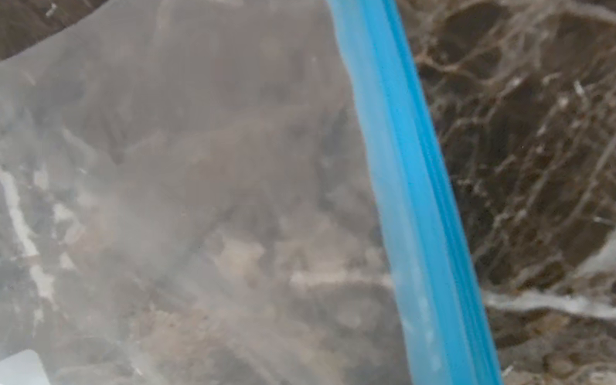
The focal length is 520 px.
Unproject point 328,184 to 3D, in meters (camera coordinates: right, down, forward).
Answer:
(0.005, -0.001, 0.122)

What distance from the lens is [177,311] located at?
0.474 feet

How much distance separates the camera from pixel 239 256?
5.28 inches

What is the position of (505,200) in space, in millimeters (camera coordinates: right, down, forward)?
(41, 2, 104)

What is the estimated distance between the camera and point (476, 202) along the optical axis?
107 mm

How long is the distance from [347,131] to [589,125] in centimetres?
5.0

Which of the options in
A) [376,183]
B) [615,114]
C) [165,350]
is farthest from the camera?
[165,350]

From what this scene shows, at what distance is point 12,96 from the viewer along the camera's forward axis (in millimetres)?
161

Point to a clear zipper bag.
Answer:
(123,250)

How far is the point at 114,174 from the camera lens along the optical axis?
149mm

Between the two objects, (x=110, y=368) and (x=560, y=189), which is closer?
(x=560, y=189)

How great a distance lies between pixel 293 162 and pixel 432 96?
0.116 feet

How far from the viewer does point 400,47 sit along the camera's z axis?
0.104 m

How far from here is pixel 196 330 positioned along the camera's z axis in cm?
14.2

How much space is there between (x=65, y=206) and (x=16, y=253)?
1.03 inches

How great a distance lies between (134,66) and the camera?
142 mm

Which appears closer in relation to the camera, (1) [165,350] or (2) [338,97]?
(2) [338,97]

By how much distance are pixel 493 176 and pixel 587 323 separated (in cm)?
3.5
